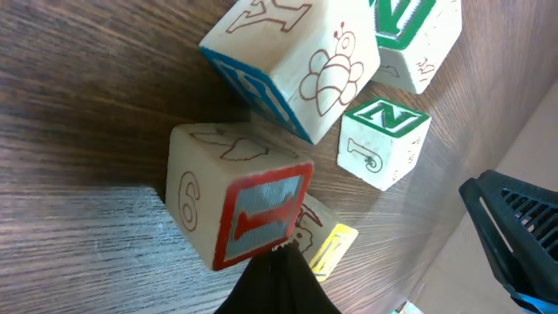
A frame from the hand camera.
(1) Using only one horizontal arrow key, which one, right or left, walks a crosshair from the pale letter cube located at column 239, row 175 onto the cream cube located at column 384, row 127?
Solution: Right
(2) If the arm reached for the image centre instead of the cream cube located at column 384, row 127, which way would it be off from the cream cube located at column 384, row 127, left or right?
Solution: Left
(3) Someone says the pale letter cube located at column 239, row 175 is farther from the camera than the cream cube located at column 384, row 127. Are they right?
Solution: No
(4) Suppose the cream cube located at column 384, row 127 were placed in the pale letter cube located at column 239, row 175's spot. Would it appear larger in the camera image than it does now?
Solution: Yes
